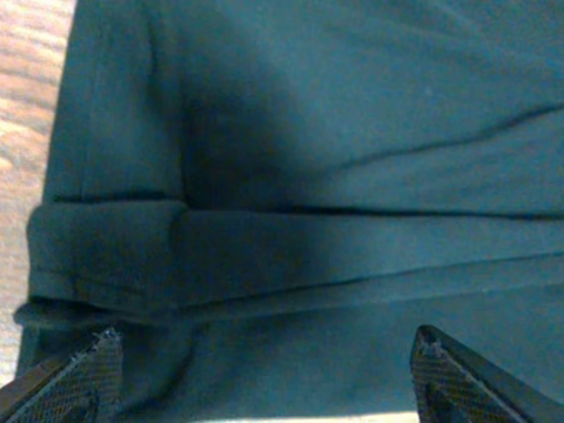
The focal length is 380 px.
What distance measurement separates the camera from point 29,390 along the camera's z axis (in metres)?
0.06

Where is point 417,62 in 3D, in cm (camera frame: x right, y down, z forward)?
(8.4, -9.2, 24.1)

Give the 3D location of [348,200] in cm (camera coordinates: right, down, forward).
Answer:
(3.5, -0.6, 20.4)

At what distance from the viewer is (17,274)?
0.15 m

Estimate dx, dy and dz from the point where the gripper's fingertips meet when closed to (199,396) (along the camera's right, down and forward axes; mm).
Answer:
(-29, 45, 64)

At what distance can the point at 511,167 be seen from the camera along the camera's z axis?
0.788ft

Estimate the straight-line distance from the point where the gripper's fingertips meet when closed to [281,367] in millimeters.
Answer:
86

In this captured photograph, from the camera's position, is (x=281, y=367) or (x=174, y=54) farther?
(x=174, y=54)

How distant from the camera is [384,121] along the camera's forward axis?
0.23 metres

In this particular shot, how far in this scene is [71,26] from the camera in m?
0.19

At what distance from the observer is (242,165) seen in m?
0.19

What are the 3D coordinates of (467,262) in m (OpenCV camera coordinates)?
(0.101, 0.028, 0.213)

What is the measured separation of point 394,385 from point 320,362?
0.04m

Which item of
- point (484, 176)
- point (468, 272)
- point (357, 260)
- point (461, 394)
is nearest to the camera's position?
point (461, 394)

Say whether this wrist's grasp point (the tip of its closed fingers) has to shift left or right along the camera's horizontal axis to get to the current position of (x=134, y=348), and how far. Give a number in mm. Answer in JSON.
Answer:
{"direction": "left", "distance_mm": 56}

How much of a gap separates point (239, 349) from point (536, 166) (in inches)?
8.42

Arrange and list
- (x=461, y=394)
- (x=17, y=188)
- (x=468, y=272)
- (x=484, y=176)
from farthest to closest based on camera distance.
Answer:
(x=484, y=176) > (x=468, y=272) > (x=17, y=188) > (x=461, y=394)

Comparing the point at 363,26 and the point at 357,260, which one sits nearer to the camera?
the point at 357,260

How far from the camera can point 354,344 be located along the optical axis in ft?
0.60

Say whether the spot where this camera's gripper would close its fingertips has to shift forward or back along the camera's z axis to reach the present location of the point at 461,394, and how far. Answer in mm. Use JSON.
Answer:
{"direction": "back", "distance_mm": 18}

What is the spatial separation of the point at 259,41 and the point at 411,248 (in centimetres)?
14.3

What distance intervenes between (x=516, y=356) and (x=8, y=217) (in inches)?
10.25

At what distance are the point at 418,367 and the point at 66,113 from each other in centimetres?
17.8

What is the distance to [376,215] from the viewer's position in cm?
20.7

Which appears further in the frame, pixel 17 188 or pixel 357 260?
pixel 357 260

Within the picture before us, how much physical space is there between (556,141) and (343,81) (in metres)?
0.15

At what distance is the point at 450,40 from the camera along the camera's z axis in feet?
0.81
